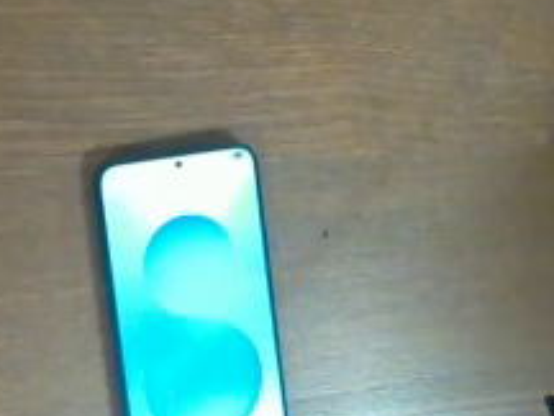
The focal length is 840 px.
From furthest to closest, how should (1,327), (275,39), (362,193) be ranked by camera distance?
(362,193)
(275,39)
(1,327)

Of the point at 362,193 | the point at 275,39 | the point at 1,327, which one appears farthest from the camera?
the point at 362,193

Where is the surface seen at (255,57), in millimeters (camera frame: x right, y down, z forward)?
(-11, -72, 392)

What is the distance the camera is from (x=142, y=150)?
0.372 meters

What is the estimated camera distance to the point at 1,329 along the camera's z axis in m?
0.351

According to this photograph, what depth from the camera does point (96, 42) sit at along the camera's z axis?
35.9 centimetres

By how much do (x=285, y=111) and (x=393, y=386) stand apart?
5.84 inches

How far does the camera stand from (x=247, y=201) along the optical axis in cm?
38.4

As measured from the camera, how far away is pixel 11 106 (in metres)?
0.345

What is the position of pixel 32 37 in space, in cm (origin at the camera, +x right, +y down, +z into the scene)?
(-10.6, -7.4, 34.7)

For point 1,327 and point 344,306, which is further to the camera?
point 344,306

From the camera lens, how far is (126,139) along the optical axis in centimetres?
36.8

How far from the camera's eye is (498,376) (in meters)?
0.463

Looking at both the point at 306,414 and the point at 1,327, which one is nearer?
the point at 1,327

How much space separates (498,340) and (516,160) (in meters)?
0.095

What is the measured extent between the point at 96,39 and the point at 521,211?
246 mm

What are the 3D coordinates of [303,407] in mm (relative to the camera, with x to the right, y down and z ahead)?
(11, 94, 414)

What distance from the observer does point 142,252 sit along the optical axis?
36.6 cm

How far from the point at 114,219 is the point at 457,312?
19.2cm

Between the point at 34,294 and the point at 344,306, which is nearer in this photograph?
the point at 34,294

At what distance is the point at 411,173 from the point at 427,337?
84 mm

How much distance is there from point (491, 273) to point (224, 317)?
155 mm

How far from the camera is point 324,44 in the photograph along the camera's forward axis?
0.407 m
